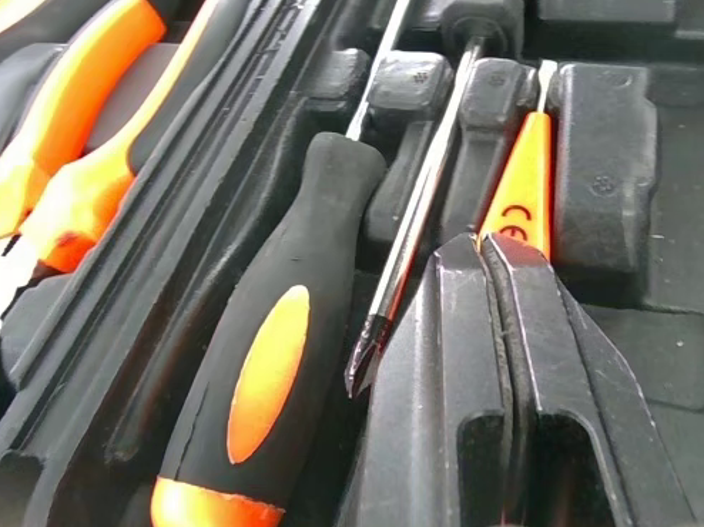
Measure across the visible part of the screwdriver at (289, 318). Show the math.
Physical span ~ 2.4 cm
Endpoints: (231, 295), (343, 339)
Span in pixels = sqrt((343 - 231)**2 + (339 - 295)**2) = 120 px
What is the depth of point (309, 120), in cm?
13.9
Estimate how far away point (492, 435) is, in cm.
6.2
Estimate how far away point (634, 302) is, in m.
0.11
